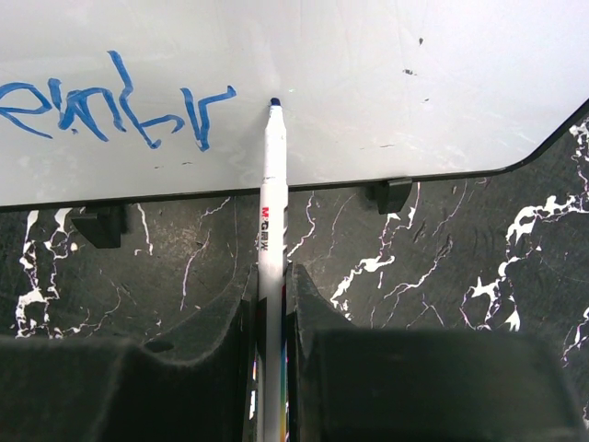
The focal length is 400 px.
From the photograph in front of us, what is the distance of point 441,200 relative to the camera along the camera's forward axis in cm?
25.3

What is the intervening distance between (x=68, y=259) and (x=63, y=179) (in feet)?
0.224

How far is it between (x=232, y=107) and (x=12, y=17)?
0.224 feet

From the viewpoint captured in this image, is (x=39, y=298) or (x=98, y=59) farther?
(x=39, y=298)

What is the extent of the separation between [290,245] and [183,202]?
0.224 ft

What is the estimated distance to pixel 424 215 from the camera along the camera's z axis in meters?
0.253

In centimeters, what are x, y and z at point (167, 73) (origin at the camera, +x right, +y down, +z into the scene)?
(-4.1, -4.8, 12.9)

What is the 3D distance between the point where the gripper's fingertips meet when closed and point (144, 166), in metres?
0.079

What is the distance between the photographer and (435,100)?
0.513 ft

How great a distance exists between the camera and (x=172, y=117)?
0.492 feet

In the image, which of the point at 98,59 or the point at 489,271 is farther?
the point at 489,271

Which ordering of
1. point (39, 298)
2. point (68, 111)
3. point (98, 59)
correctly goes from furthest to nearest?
point (39, 298), point (68, 111), point (98, 59)

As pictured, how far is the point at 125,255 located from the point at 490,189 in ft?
0.755

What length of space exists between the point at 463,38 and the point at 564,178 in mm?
185

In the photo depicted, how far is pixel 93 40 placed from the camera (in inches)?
4.52

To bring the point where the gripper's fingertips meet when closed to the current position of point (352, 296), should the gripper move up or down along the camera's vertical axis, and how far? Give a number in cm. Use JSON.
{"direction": "down", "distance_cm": 3.0}

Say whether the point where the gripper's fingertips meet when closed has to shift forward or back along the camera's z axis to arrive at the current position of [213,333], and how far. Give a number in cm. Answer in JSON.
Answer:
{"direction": "back", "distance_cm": 6.9}

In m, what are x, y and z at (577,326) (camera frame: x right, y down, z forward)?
(0.206, 0.077, 0.286)

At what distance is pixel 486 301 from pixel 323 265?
11.9 centimetres

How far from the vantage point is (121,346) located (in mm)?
36

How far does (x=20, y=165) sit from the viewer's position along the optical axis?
167mm

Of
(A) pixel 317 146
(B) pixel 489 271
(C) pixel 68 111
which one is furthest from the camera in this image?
(B) pixel 489 271

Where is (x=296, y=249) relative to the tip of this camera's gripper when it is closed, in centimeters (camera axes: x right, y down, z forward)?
(1.0, -0.2, 9.7)

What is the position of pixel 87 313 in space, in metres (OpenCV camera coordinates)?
(-0.124, 0.055, 0.236)

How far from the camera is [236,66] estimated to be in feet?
0.426

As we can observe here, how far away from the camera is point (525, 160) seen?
8.25 inches

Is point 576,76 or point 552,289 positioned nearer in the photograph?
point 576,76
